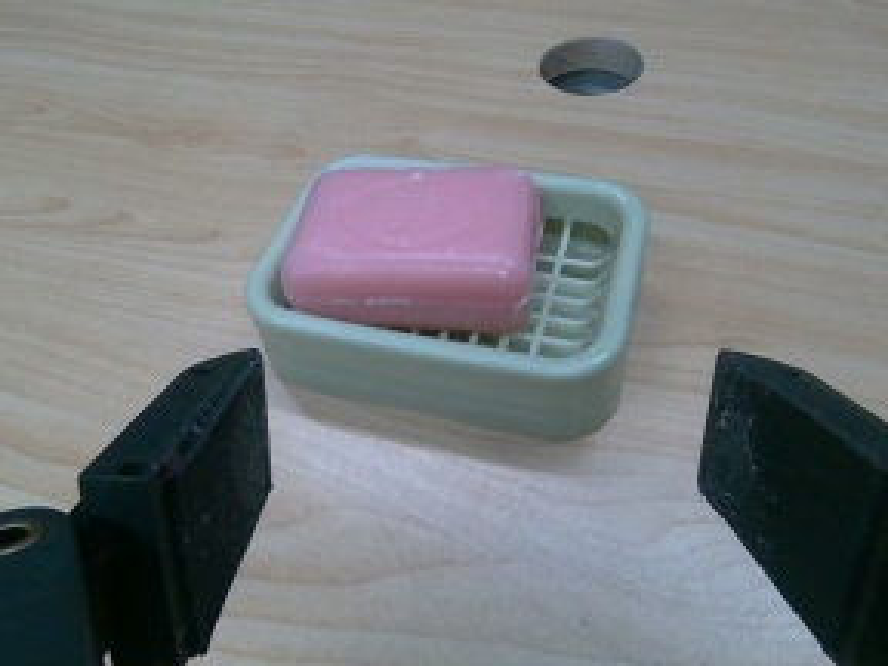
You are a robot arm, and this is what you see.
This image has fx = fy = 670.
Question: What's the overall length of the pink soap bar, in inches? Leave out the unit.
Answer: 3.0

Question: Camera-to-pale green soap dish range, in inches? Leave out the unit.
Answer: 7.4

